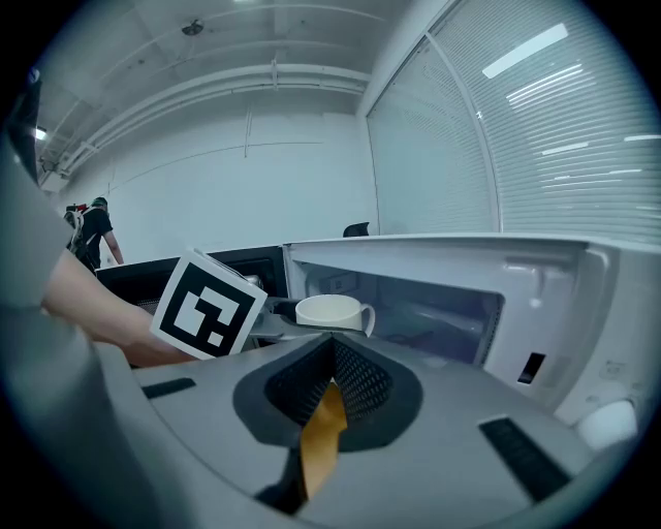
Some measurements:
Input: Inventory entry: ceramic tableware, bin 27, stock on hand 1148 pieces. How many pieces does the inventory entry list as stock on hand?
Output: 1148 pieces
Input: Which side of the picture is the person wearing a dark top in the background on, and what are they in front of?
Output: The person is on the left side, in front of the pale wall.
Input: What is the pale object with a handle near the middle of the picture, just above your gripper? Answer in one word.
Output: Mug
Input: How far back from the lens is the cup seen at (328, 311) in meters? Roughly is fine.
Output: 0.21
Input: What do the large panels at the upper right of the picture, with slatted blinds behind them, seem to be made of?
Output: They seem to be made of glass.
